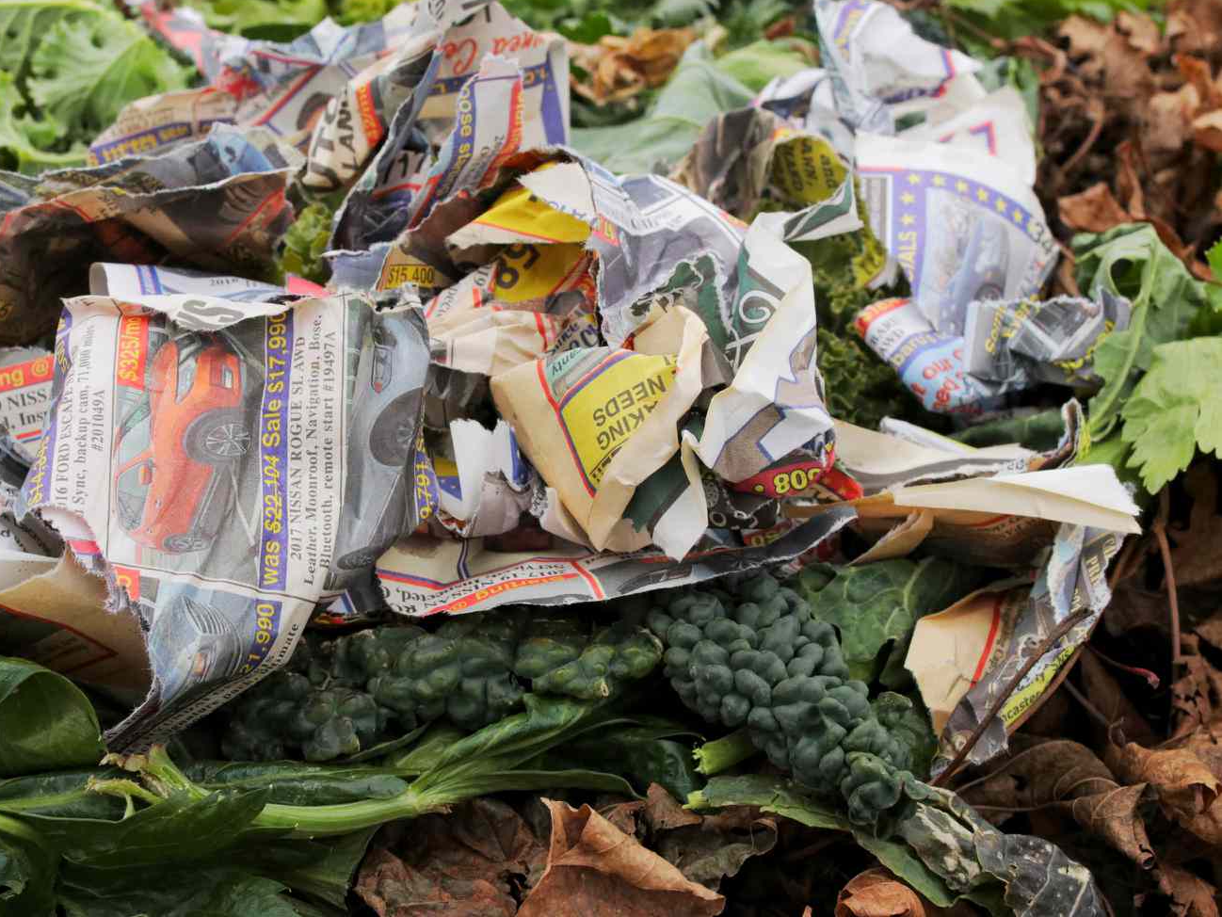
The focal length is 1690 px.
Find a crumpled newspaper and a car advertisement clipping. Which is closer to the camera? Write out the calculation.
Crumpled newspaper: pixel (84, 224), depth ≈ 35.9 cm
Car advertisement clipping: pixel (228, 465), depth ≈ 31.9 cm
Comparison: 31.9 < 35.9
Closer to the camera: car advertisement clipping
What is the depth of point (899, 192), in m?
0.411
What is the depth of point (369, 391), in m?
0.327
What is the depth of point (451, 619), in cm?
33.0
